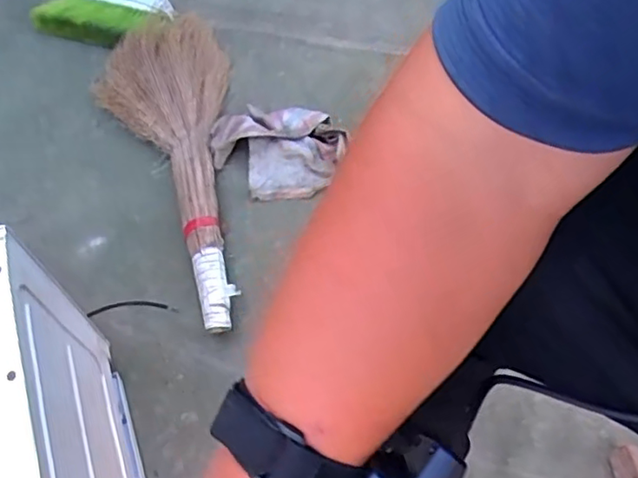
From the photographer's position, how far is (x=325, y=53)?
41.03 inches

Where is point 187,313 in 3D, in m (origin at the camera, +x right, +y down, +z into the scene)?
(-0.167, 0.094, 0.769)

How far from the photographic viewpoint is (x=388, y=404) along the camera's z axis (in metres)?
0.246

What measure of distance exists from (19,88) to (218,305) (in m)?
0.563

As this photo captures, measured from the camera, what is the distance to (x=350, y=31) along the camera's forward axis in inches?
42.92

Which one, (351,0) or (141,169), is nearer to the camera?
(141,169)

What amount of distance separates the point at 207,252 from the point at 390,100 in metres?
0.608

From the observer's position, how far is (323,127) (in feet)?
2.998

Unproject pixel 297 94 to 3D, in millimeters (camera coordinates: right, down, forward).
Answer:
(-38, -251, 1067)

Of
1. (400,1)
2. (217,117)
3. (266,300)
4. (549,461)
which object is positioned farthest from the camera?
(400,1)

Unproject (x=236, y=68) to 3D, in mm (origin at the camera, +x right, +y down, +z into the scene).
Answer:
(-137, -283, 1020)

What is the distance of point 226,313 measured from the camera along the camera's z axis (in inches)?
30.27

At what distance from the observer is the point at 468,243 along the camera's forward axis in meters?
0.224

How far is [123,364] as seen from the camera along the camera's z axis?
0.741 meters

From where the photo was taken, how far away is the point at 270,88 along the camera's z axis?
104.2 cm

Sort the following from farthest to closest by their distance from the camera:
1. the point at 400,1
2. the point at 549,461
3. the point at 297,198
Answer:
the point at 400,1 → the point at 297,198 → the point at 549,461

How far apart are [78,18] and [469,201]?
40.88 inches

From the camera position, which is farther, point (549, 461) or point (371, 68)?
point (371, 68)

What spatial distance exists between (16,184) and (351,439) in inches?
34.27

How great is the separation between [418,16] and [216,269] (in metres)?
0.630

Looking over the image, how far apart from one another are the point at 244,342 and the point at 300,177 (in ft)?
0.876

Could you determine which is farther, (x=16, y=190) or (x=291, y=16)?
(x=291, y=16)

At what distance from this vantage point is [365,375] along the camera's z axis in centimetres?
23.5
